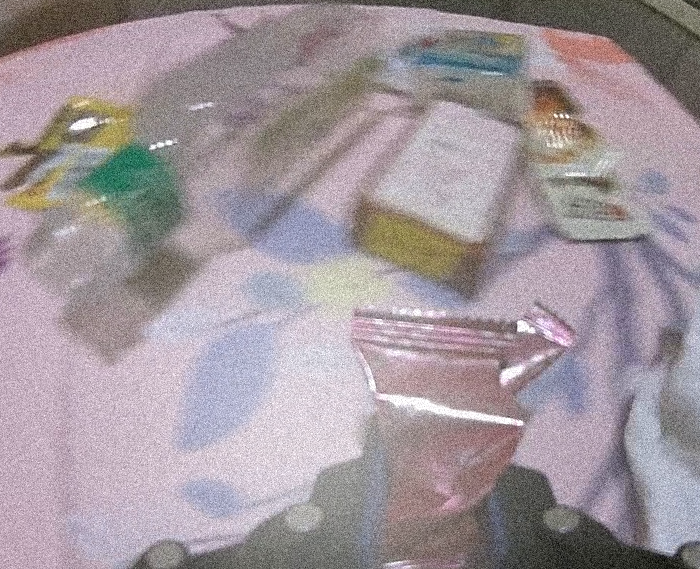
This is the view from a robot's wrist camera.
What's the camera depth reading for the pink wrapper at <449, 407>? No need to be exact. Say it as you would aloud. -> ten centimetres
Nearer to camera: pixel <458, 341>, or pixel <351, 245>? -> pixel <458, 341>
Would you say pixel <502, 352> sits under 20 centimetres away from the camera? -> yes
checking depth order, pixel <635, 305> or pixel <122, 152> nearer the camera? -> pixel <122, 152>
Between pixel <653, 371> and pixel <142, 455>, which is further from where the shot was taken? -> pixel <653, 371>
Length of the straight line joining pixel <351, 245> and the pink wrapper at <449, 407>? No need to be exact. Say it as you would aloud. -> eleven centimetres
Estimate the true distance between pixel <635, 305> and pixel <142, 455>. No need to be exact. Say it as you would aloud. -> twenty-three centimetres
